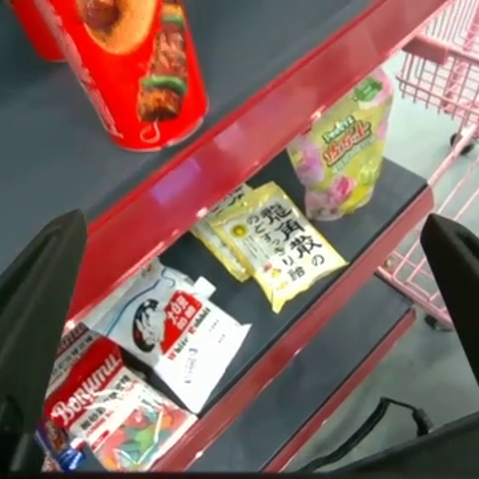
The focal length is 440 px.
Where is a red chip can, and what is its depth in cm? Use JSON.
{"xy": [123, 37], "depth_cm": 19.4}
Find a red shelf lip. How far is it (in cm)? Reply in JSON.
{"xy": [149, 218], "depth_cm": 24.9}
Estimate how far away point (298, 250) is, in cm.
65.8
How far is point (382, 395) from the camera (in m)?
1.007
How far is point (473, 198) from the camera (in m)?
1.182
